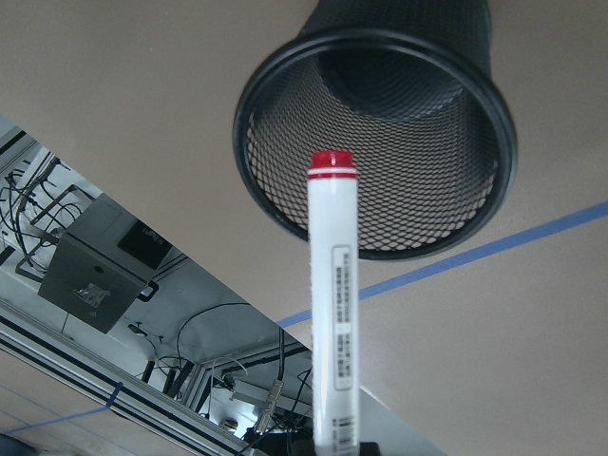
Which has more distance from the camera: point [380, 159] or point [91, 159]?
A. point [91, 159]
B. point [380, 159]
A.
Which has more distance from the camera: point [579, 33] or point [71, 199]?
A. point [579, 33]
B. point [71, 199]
B.
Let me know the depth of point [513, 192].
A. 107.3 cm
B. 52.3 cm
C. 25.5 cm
C.
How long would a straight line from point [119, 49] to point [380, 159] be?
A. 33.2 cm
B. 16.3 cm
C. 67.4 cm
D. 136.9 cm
B.
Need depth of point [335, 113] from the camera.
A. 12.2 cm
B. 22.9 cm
B.
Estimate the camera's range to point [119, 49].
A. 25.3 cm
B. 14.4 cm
A.
